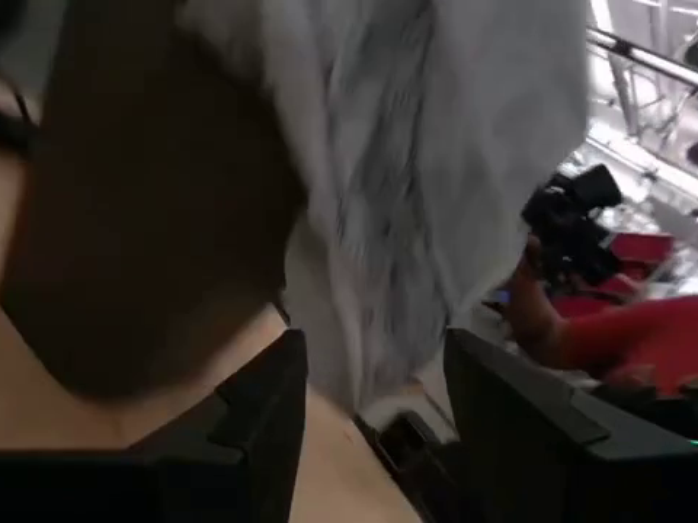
The z-distance from the camera to the spot at pixel [42, 313] is 300 mm.
From the lens, the spot at pixel [106, 147] is about 234 mm away.
The depth of the spot at pixel [310, 472] is 390 mm.
